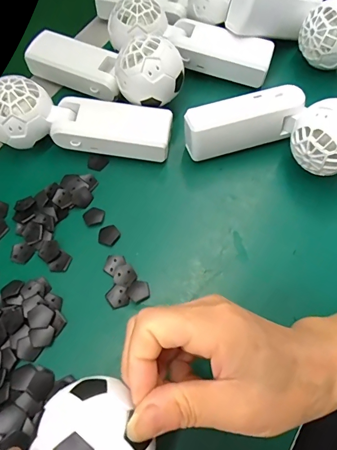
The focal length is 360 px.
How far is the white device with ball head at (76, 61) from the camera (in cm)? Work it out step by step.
Edge pixels: (24, 52), (117, 83)
True size ~ 9.7 cm
Size in pixels = sqrt((117 - 24)**2 + (83 - 52)**2) = 98 px
Distance = focal length * true size / size in pixels = 360 * 9.7 / 98 = 35.6 cm
